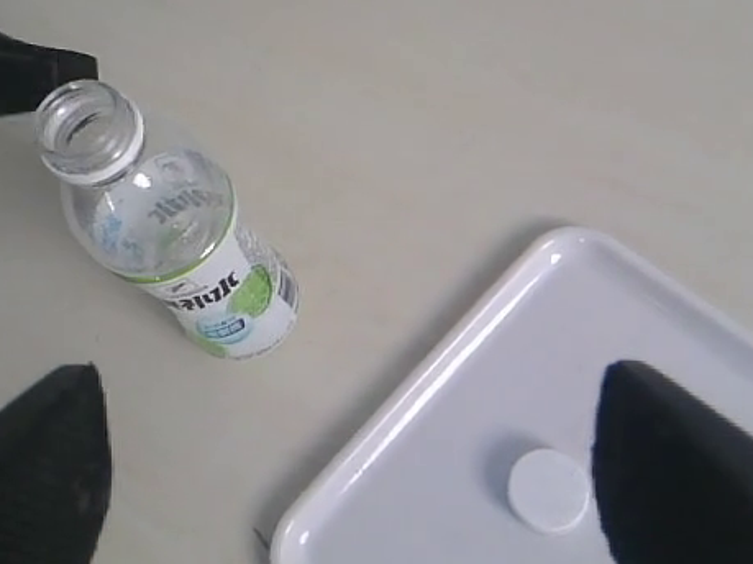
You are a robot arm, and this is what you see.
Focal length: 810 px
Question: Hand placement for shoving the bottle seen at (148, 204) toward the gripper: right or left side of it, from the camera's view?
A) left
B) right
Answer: A) left

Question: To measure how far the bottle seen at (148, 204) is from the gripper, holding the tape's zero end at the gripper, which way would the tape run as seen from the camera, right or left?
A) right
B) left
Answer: B) left

